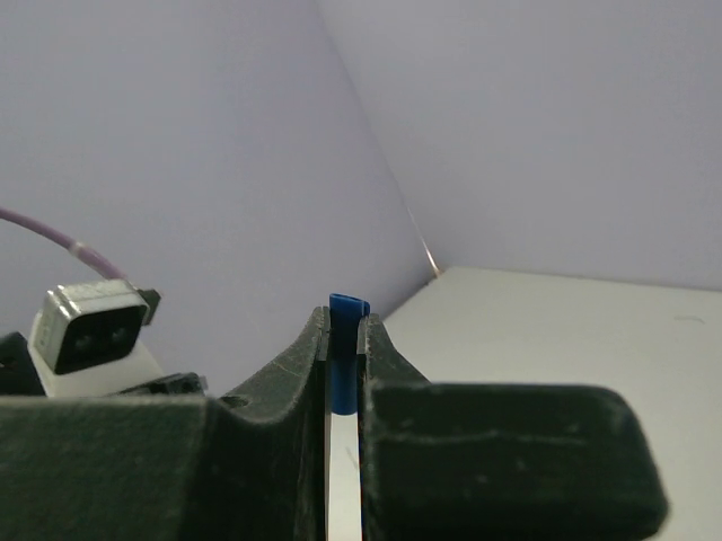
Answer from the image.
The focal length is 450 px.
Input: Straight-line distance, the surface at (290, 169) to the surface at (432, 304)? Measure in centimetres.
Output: 38.1
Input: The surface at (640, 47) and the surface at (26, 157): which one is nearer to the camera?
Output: surface at (640, 47)
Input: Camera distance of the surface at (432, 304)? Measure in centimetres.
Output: 88.8
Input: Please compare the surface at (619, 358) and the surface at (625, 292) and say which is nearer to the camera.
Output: surface at (619, 358)
